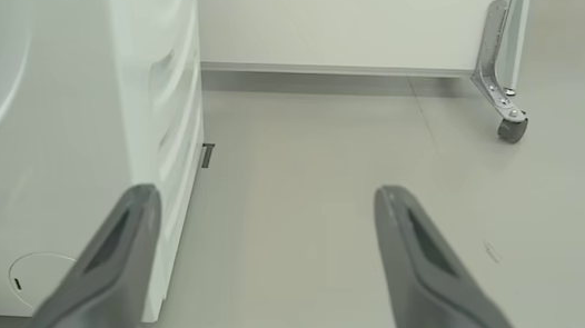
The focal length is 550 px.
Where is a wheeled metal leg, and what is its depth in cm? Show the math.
Location: (485, 72)
Edge pixels: (485, 21), (507, 141)
Span in pixels = √((507 − 485)² + (141 − 21)²) = 122 px
True span ≈ 24.9 cm
Depth = focal length × true span ÷ span in pixels = 550 × 24.9 ÷ 122 = 112.3 cm
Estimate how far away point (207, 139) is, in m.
1.063
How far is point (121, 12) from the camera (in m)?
0.457
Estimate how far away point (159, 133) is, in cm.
62.0
